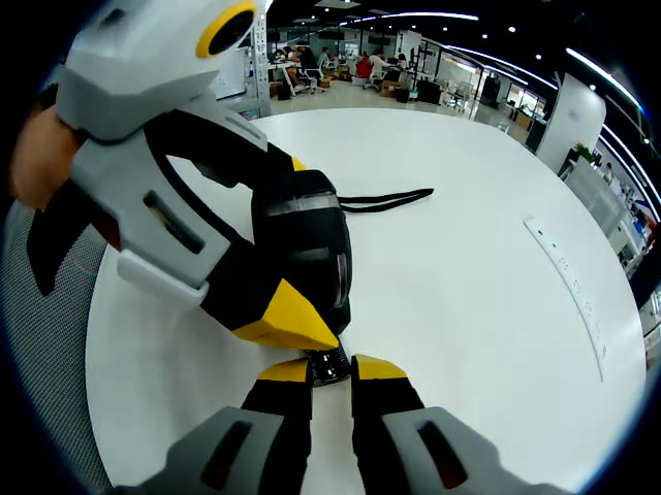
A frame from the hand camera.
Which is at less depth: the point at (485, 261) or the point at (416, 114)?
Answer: The point at (485, 261)
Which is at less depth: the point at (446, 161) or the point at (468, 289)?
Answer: The point at (468, 289)
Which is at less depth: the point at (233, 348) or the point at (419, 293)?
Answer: The point at (233, 348)
